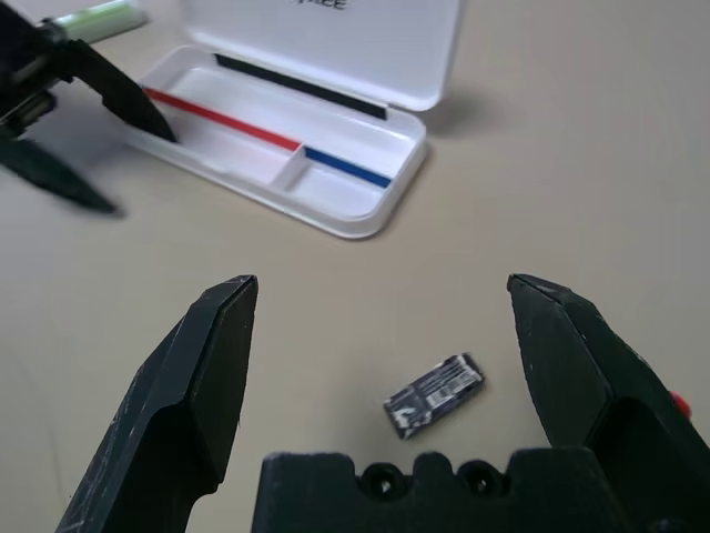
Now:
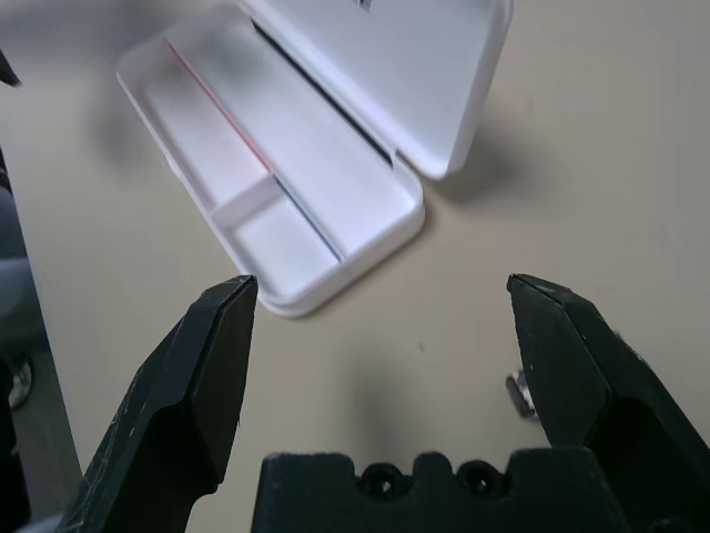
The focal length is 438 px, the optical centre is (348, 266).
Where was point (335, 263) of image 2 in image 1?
hidden
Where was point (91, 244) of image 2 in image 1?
out of view
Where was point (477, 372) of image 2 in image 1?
[362, 410]
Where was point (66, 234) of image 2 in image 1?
out of view
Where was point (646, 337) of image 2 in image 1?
[497, 359]
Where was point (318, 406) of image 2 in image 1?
hidden
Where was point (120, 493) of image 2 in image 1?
on the gripper
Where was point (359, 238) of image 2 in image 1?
hidden
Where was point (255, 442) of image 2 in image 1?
hidden
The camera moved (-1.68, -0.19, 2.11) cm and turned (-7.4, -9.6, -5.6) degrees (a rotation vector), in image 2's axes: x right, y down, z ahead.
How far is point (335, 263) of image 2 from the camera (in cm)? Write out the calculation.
Same point in image 1: hidden, so can't triangulate
Estimated depth ≈ 19.2 cm
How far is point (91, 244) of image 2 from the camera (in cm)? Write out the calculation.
Same point in image 1: out of view, so can't triangulate
Estimated depth ≈ 23.1 cm
